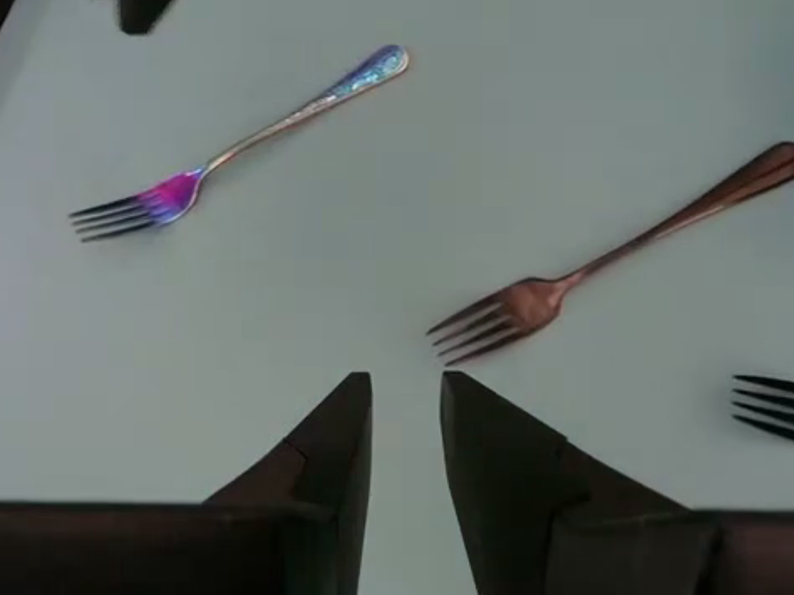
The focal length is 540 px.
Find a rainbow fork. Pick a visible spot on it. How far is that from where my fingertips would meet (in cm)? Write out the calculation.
Where the fingertips would meet: at (403, 393), depth ≈ 11.0 cm
Rainbow fork: at (240, 146), depth ≈ 30.9 cm
Forward = object depth - fingertip depth = 30.9 - 11.0 = 19.9 cm
Right of the fingertips ≈ -7.4 cm
Down from the fingertips ≈ -10.6 cm
Distance = √(forward² + right² + down²) = √(19.9² + (-7.4)² + (-10.6)²) = 23.7 cm
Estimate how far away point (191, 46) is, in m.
0.335
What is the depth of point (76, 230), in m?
0.308
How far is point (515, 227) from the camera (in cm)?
27.5
